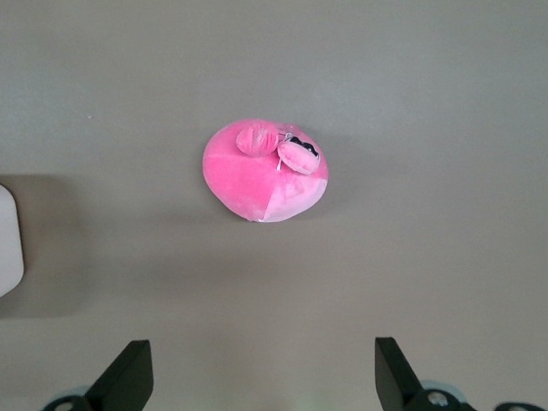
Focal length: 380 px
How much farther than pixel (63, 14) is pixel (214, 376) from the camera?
About 0.094 meters.
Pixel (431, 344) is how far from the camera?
About 0.690 meters.
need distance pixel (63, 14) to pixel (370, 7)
About 0.491 meters.
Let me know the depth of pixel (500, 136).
About 0.628 meters.
